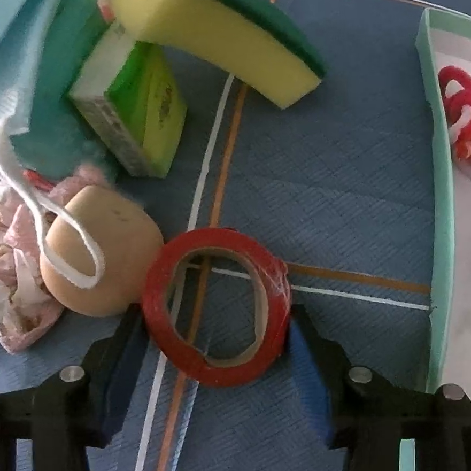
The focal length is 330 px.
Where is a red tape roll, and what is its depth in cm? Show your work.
Location: (272, 293)
Endpoints: (199, 381), (232, 229)
Size in the image = sqrt((232 - 199)^2 + (381 - 229)^2) = 156 px
True size ≈ 5.5 cm
Depth = focal length * true size / size in the image = 330 * 5.5 / 156 = 11.6 cm
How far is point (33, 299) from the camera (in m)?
0.125
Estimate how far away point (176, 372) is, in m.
0.123
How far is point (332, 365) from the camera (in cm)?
7.9
